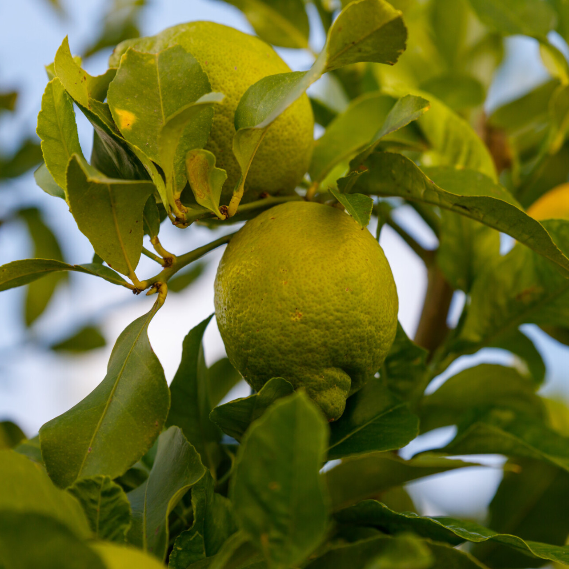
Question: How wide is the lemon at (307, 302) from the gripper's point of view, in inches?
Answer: approx. 2.6 inches

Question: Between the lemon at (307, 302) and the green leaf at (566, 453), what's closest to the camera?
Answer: the lemon

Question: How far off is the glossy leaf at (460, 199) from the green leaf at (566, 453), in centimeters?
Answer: approx. 14.4 centimeters

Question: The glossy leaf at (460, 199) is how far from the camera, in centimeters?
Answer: approx. 36.2 centimeters

